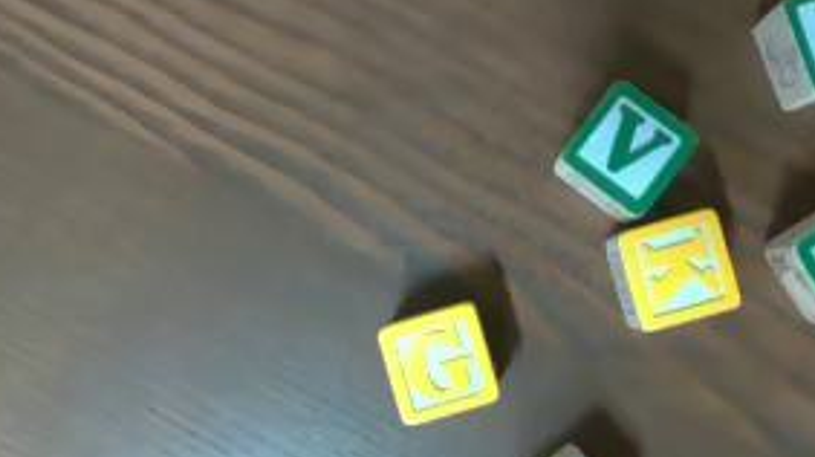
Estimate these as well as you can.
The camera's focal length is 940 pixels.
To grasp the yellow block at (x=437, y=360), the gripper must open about 29 mm.
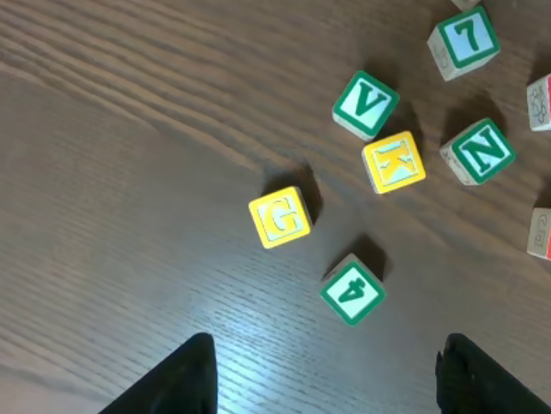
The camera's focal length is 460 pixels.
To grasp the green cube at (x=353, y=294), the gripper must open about 33 mm.
